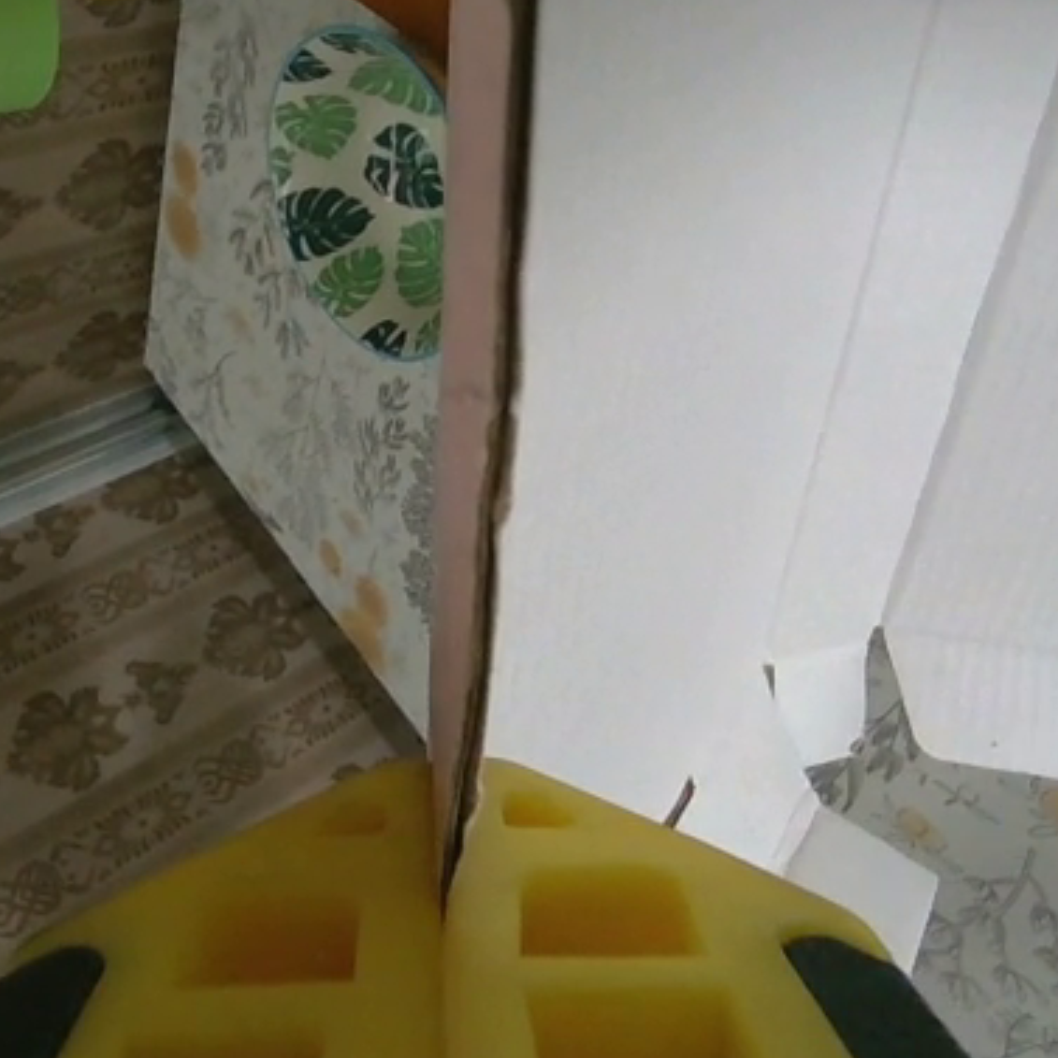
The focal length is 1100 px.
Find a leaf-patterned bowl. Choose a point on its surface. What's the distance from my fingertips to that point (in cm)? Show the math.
Where the fingertips would meet: at (443, 826), depth ≈ 9.3 cm
Leaf-patterned bowl: at (355, 108), depth ≈ 43.0 cm
Ahead = object depth - fingertip depth = 43.0 - 9.3 = 33.7 cm
Right of the fingertips ≈ -3.0 cm
Down from the fingertips ≈ -15.4 cm
Straight-line distance = √(ahead² + right² + down²) = √(33.7² + (-3.0)² + (-15.4)²) = 37.2 cm
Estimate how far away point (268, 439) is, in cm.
65.7
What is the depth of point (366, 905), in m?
0.070
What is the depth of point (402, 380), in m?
0.524
